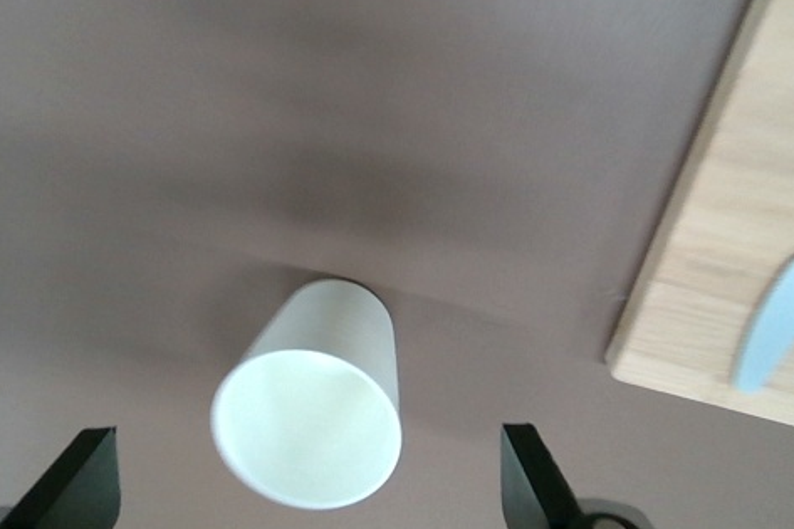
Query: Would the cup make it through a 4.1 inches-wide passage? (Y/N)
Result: Y.
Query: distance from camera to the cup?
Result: 11.0 inches.
